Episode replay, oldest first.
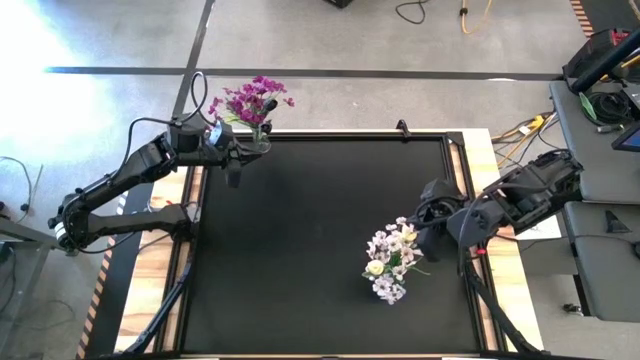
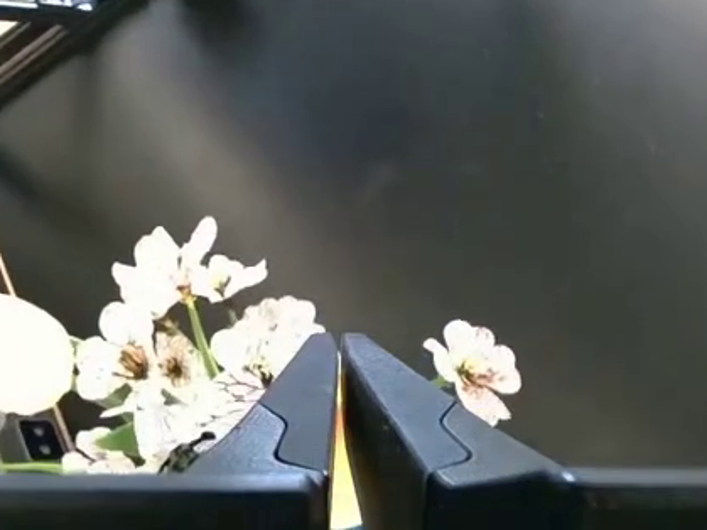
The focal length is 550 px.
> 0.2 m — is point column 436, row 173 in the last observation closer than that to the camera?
No
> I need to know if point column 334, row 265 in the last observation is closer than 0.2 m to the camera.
No
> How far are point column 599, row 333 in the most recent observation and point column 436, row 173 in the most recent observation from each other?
0.184 m
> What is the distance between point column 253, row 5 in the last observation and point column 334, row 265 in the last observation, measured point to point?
0.323 m
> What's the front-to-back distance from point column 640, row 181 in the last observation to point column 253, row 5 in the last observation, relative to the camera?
0.138 m
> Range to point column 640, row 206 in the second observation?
0.452 m
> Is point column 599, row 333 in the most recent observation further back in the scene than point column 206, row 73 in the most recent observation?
No
